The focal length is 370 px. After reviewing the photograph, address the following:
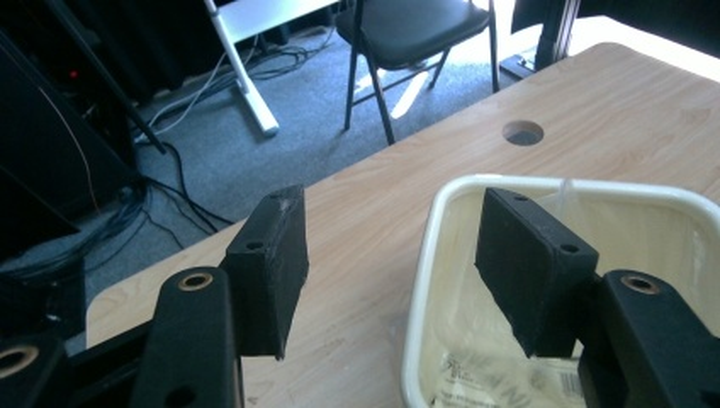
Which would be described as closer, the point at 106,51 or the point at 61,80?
the point at 61,80

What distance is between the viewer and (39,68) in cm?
104.1

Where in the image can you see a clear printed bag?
(500,374)

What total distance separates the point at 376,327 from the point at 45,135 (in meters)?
1.19

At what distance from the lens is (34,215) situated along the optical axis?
1046 millimetres

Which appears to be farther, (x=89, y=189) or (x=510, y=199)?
(x=89, y=189)

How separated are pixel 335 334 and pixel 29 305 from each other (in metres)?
1.23

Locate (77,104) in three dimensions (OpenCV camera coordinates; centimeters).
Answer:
(-102.9, -36.3, 132.9)

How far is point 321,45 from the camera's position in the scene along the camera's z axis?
1944mm

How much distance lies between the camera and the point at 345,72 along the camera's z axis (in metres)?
1.74

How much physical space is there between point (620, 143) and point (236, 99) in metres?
1.66

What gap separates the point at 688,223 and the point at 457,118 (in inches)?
12.87

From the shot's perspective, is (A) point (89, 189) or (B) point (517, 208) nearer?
(B) point (517, 208)

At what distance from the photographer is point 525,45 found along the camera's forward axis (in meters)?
1.60

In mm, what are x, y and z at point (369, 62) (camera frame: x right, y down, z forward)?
(25, -391, 1011)

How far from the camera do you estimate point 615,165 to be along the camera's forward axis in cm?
40.8

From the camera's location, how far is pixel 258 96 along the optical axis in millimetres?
1679

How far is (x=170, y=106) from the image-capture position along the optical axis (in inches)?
70.29
